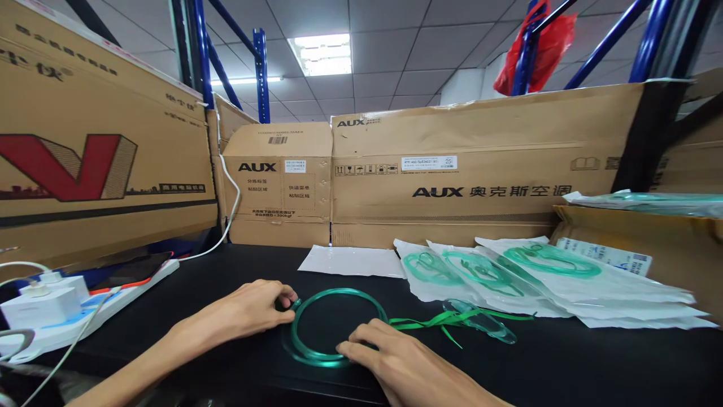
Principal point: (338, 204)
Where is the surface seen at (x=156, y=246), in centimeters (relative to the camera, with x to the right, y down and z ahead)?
(-54.9, 16.7, 53.7)

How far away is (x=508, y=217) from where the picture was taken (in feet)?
1.61

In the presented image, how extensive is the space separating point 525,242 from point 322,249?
0.55 metres

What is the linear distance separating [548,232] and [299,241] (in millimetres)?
715

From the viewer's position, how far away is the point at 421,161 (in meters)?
0.49

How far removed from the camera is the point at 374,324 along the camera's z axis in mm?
211

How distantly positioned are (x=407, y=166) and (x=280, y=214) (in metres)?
0.43

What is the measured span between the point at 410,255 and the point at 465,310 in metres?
0.20

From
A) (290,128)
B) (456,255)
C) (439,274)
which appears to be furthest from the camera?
(290,128)

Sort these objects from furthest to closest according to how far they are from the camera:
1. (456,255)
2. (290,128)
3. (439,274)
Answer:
(290,128) → (456,255) → (439,274)

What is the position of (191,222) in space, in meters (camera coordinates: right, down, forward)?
(-0.414, 0.067, 0.501)

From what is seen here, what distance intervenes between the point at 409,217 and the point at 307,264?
33.0cm

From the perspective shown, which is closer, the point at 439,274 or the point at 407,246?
the point at 439,274

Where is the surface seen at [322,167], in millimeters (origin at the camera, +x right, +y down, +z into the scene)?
(-47, -144, 527)

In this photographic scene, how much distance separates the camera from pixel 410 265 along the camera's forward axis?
0.43 meters

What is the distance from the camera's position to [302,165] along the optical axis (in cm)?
53.2

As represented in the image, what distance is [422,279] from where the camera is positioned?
380 millimetres

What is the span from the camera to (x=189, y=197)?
50.0 centimetres

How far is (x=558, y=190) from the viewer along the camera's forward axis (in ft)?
1.52

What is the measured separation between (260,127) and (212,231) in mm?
493

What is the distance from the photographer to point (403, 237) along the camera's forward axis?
1.787 ft
